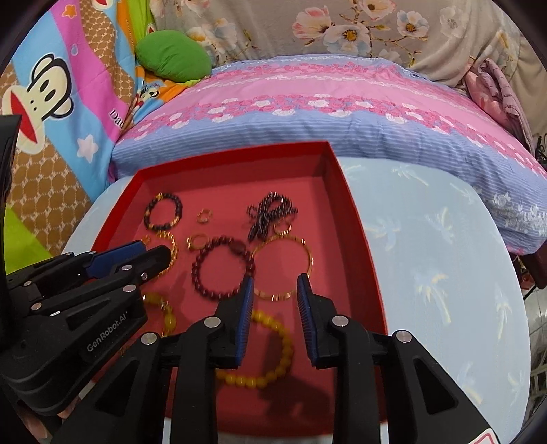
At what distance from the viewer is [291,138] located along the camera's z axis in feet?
0.97

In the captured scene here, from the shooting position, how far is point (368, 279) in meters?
0.12

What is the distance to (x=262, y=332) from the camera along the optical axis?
0.14m

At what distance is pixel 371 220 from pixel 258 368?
16.5 cm

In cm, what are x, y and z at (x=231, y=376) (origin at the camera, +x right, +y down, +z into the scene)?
(-3.0, 10.2, 12.0)

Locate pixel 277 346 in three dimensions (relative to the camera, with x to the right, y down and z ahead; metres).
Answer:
(0.002, 0.083, 0.134)

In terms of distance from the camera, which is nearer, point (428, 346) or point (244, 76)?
point (428, 346)

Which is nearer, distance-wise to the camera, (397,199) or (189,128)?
(397,199)

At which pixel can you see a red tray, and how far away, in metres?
(363,259), 0.127 metres

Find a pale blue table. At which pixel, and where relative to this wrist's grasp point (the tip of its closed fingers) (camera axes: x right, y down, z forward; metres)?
(445, 259), offset (0.163, -0.009, 0.024)

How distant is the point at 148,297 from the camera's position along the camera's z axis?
0.542 ft

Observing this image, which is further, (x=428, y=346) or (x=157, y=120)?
(x=157, y=120)

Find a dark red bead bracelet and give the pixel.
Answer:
(222, 266)

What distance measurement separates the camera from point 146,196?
0.24m

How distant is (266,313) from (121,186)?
0.35 m

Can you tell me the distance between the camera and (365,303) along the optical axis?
0.12 metres

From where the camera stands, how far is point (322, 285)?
0.524 ft

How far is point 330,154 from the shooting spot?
0.668 ft

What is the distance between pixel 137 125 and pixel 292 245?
0.53m

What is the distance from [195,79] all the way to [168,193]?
2.234 feet
